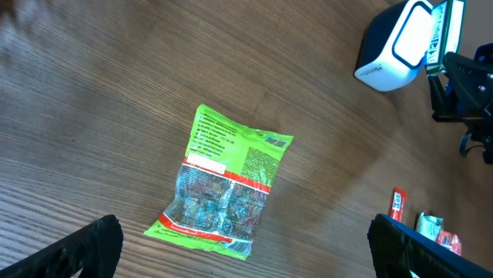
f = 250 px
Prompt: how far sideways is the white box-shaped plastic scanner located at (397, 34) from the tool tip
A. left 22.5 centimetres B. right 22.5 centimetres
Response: B. right 22.5 centimetres

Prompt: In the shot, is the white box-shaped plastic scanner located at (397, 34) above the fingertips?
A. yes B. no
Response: A. yes

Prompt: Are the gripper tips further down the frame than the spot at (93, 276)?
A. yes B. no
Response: B. no

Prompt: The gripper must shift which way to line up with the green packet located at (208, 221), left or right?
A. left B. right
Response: A. left

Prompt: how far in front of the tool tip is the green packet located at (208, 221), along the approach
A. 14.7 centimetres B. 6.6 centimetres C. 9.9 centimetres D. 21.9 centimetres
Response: A. 14.7 centimetres

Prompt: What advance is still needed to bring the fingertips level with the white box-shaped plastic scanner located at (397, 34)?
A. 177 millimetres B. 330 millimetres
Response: B. 330 millimetres

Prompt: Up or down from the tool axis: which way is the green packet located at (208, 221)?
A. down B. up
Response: A. down

